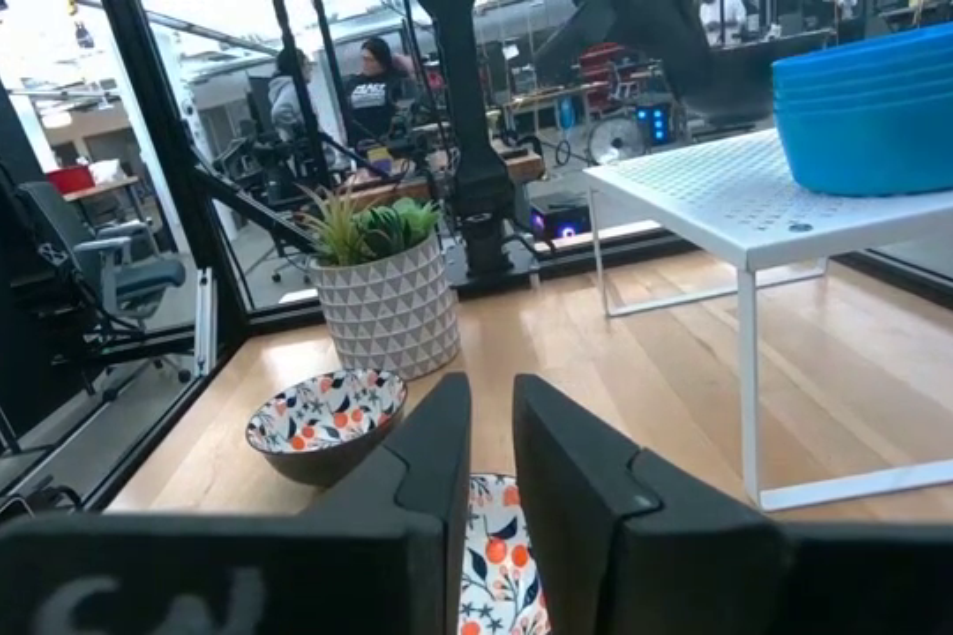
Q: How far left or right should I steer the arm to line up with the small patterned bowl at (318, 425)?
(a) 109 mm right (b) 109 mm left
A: (b) 109 mm left
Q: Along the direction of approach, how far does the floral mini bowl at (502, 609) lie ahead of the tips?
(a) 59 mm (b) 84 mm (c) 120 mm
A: (c) 120 mm
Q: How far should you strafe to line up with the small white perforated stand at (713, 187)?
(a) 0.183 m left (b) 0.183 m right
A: (b) 0.183 m right
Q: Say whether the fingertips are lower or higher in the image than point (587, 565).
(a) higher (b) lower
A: (a) higher
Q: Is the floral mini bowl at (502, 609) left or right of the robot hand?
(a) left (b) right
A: (b) right
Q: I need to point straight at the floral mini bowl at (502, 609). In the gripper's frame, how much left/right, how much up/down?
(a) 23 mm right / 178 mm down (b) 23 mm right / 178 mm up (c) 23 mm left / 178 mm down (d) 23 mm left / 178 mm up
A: (a) 23 mm right / 178 mm down
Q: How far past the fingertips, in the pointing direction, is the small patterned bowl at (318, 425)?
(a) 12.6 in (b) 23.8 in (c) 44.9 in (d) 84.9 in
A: (a) 12.6 in
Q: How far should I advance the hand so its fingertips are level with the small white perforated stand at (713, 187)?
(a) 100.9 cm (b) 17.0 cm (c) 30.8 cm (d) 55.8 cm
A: (c) 30.8 cm
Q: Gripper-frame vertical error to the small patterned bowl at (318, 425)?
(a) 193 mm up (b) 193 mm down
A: (b) 193 mm down
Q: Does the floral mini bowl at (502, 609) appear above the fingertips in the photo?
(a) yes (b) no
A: (b) no
